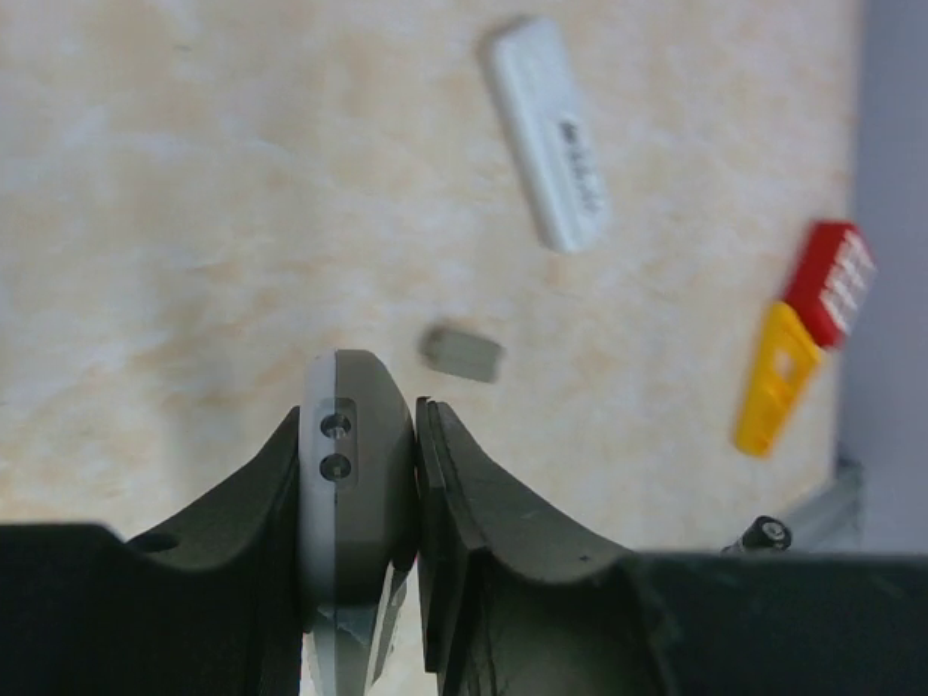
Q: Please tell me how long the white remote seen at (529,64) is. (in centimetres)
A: 13.1 centimetres.
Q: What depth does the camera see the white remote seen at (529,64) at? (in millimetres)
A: 351 millimetres.
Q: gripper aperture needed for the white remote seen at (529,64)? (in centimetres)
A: 4.5 centimetres.
